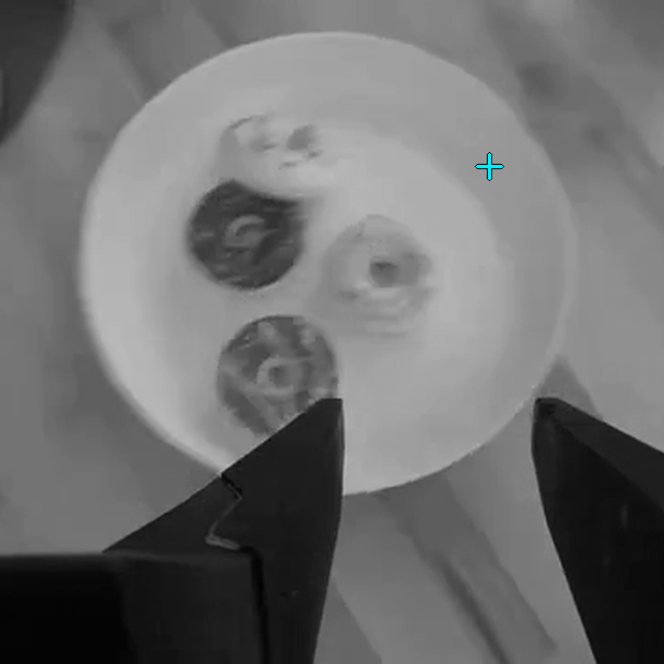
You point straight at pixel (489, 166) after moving 32 mm right and 30 mm up.
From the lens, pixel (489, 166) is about 270 mm away.
